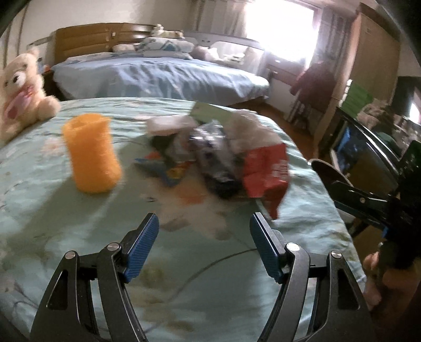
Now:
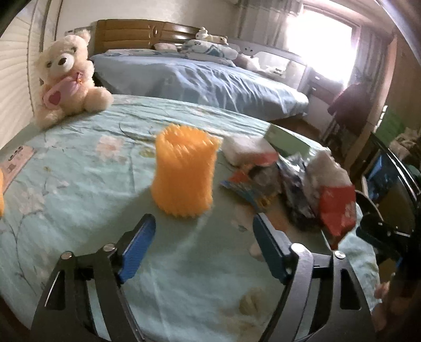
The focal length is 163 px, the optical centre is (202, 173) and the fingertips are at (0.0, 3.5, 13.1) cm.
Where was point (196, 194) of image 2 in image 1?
[97, 169]
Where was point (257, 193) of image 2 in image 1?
[168, 165]
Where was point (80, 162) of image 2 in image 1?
[30, 163]
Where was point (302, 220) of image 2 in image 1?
[219, 186]
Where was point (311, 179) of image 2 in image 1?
[230, 143]
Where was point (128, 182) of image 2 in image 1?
[62, 171]
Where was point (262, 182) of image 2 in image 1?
[172, 153]
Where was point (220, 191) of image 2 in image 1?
[134, 168]
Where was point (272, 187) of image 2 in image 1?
[183, 157]
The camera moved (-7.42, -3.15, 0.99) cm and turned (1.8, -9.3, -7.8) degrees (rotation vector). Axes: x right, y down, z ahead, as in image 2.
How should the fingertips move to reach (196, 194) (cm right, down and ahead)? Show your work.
Same point in image 1: (97, 169)
Lens distortion: too large to triangulate
Depth by eye ≈ 14.0 cm
Right of the camera = (x − centre x) × depth / focal length = (196 − 202) × 14.0 / 163 = -0.5 cm
Down from the camera = (y − centre y) × depth / focal length = (194 − 173) × 14.0 / 163 = 1.8 cm
From the fingertips = (right, down, depth) − fingertips = (-0.5, 1.8, 14.0) − (0.0, 3.5, 13.1) = (-0.5, -1.7, 0.9) cm
Would closing now pinch that exact spot? maybe
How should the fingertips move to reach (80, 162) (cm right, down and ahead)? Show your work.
Same point in image 1: (30, 163)
Lens distortion: too large to triangulate
Depth by eye ≈ 18.2 cm
Right of the camera ≈ -17.3 cm
Down from the camera ≈ -1.5 cm
From the fingertips = (right, down, depth) − fingertips = (-17.3, -1.5, 18.2) − (0.0, 3.5, 13.1) = (-17.3, -5.0, 5.1) cm
Would closing now pinch that exact spot? no
